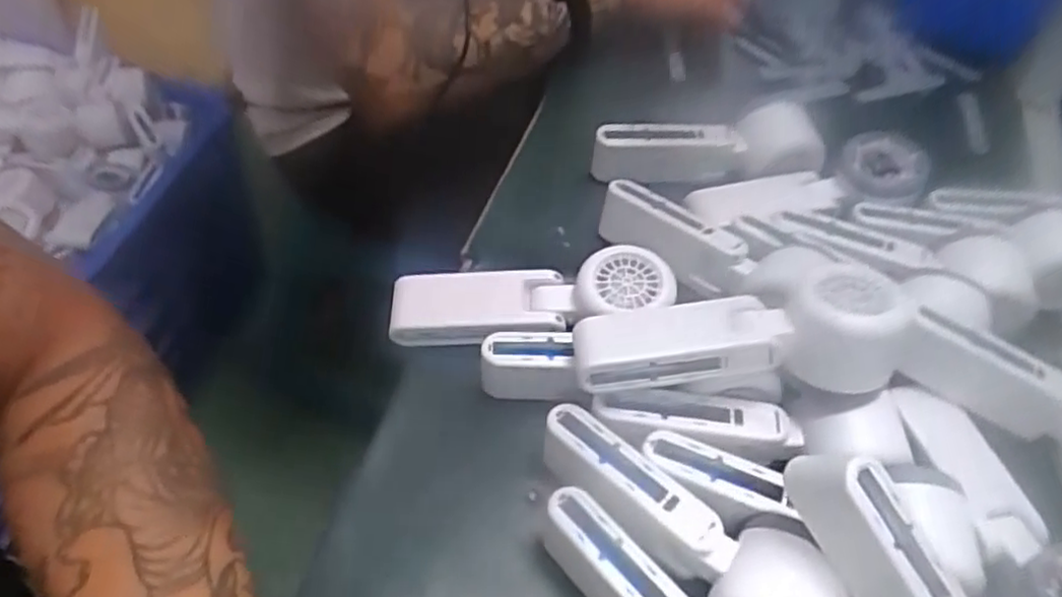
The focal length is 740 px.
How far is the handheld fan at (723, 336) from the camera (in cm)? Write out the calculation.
Opposite edges: (573, 329), (908, 327)
Actual size ≈ 17.5 cm
Apparent size = √((908 − 573)² + (329 − 327)²) = 335 px
Depth = focal length × actual size / apparent size = 740 × 17.5 / 335 = 38.7 cm
